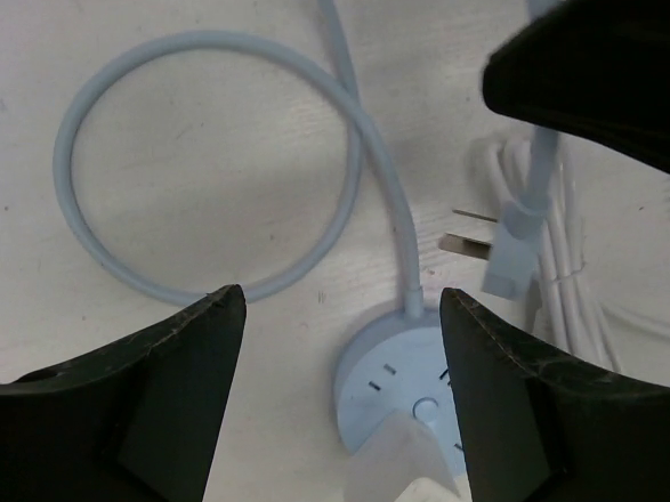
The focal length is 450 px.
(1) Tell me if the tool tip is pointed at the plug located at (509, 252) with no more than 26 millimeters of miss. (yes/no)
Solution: no
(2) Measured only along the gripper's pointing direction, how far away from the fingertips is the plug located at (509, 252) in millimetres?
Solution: Approx. 28 millimeters.
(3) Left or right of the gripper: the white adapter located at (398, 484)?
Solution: Right, that's it.
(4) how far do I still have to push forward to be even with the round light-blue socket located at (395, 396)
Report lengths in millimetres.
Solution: I'd say 13 millimeters.
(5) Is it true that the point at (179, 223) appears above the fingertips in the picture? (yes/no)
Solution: Yes.
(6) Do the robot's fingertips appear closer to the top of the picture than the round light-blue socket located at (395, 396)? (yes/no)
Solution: Yes.
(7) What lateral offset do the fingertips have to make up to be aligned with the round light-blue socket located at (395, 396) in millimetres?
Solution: For the round light-blue socket located at (395, 396): 27 millimeters to the right.
